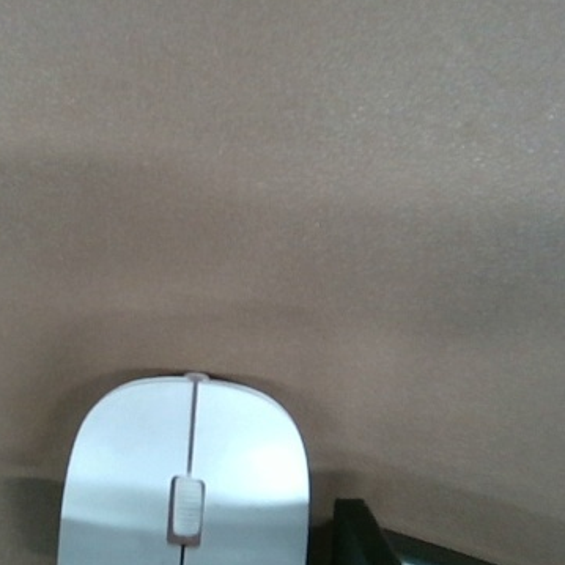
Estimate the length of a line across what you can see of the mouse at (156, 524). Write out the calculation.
True size ~ 5.5 cm
Endpoints: (60, 524), (307, 524)
Size in pixels = 307 - 60 = 247 px
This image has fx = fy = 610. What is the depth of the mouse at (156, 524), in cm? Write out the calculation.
Distance from the camera = focal length * true size / size in pixels = 610 * 5.5 / 247 = 13.6 cm
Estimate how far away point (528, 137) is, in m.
0.135
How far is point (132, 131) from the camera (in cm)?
13.7
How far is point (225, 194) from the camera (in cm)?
13.9
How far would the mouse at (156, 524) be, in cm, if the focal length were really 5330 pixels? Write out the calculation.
Distance from the camera = focal length * true size / size in pixels = 5330 * 5.5 / 247 = 118.7 cm
